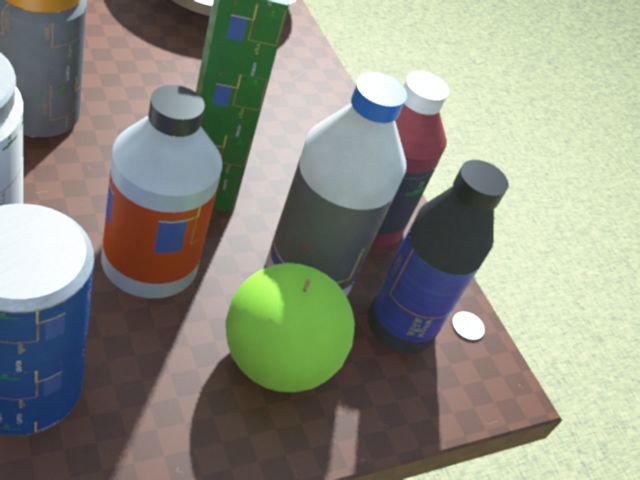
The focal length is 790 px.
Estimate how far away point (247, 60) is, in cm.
49.6
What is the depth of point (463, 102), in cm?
220.1
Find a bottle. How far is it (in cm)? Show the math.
Position in the image: (344, 184)
Opposite edges: (298, 161), (394, 195)
Apparent size = sqrt((394 - 298)^2 + (195 - 161)^2) = 102 px
True size: about 6.3 cm
Depth = focal length * true size / apparent size = 790 * 6.3 / 102 = 48.8 cm
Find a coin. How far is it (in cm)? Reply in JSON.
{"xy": [468, 326], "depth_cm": 57.7}
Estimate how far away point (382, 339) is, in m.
0.545
